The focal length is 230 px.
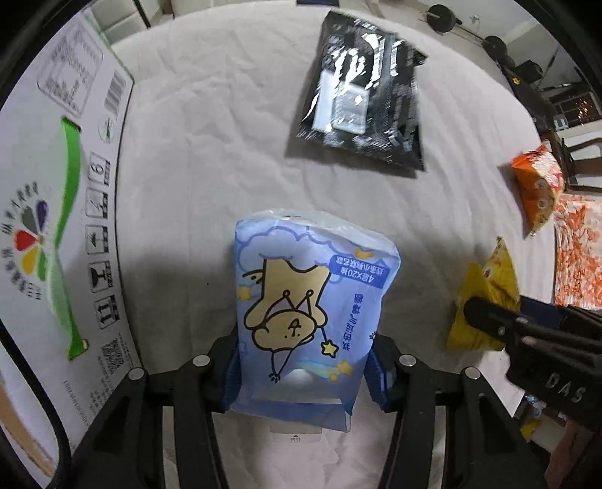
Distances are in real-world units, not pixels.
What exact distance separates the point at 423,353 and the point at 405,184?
0.140 metres

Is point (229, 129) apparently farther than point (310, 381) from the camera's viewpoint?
Yes

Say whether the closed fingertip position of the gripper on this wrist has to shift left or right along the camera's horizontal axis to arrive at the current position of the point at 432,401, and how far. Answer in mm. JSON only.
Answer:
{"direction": "right", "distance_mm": 42}

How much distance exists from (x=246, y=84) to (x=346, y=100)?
73 millimetres

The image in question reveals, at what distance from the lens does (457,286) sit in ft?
0.562

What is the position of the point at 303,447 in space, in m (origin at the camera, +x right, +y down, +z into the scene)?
(0.001, 0.185, 0.168)

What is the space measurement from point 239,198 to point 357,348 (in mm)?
114

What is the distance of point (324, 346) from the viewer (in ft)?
0.301

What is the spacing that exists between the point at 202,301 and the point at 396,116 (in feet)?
0.613

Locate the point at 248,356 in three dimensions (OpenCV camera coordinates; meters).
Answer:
(-0.023, 0.042, 0.089)

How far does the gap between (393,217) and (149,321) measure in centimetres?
19.2

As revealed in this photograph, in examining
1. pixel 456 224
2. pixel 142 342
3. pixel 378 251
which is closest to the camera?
pixel 378 251

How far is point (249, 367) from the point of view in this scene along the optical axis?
3.51 inches

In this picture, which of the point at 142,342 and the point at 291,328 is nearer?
the point at 291,328

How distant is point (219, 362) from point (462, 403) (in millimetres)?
94

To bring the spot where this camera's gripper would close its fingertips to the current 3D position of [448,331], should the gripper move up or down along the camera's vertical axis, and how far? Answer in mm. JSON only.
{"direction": "down", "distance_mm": 33}

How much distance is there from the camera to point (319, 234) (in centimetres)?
8.8

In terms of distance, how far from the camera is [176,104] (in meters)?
0.126

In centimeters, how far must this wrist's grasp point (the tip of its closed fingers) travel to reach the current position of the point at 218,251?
6.8

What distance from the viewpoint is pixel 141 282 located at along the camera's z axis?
5.12 inches

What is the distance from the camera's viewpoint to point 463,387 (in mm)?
61

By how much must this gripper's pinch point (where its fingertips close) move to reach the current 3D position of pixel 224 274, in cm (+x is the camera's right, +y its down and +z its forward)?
(-5.1, -2.3, 1.5)

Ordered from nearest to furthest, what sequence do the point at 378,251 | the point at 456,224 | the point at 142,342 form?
the point at 378,251 < the point at 142,342 < the point at 456,224

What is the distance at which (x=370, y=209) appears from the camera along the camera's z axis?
0.510 feet

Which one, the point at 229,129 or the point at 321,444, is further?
the point at 321,444

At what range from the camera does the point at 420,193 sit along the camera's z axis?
0.159 meters

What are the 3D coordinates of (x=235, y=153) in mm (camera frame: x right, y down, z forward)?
(-45, -69, 139)
